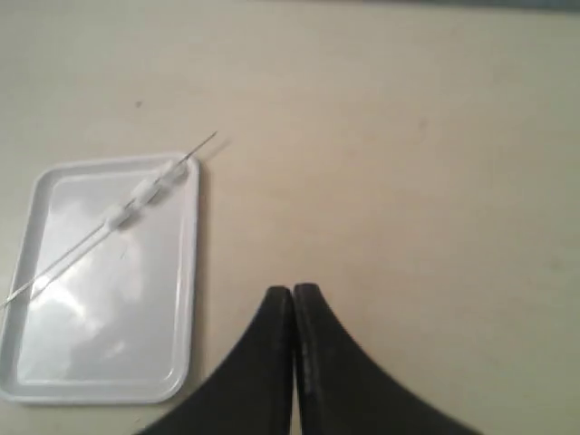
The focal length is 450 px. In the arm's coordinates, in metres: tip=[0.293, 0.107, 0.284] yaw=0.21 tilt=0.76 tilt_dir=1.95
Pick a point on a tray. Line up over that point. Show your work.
Tray: pixel (103, 335)
Going straight down, the gripper lands at: (336, 364)
Offset right in the picture ≈ -0.222 m
Offset up in the picture ≈ 0.026 m
Picture right, in the arm's axes = (cos(yaw), sin(yaw)) = (cos(0.21), sin(0.21)) = (0.978, 0.208)
Picture up, in the arm's axes = (-sin(yaw), cos(yaw)) = (-0.208, 0.978)
Move = offset right · picture right + offset up · picture up = -0.222 · (0.978, 0.208) + 0.026 · (-0.208, 0.978) = (-0.223, -0.021) m
Goal = tip + move = (0.293, 0.107) + (-0.223, -0.021) = (0.070, 0.086) m
Distance to move = √((-0.223)² + (-0.021)²) = 0.224 m
Lined up before the move (within 0.02 m)? 0.224 ≥ 0.02, so no
